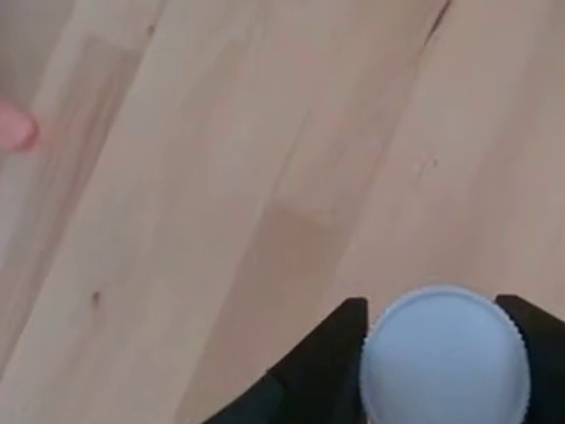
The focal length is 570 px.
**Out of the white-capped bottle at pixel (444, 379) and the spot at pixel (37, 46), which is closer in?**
The white-capped bottle at pixel (444, 379) is closest.

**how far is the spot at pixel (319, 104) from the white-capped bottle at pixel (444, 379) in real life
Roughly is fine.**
Approximately 229 millimeters.

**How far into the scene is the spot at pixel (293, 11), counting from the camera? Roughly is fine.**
305 millimeters.

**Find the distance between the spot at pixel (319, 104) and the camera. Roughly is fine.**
About 299 millimeters from the camera.

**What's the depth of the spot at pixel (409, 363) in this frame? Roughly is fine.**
The spot at pixel (409, 363) sits about 86 millimeters away.

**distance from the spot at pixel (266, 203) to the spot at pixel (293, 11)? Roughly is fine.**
Around 102 millimeters, point to point.

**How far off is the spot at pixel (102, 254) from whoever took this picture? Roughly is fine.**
The spot at pixel (102, 254) sits about 322 millimeters away.

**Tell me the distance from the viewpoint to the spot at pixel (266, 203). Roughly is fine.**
I'd estimate 303 millimeters.

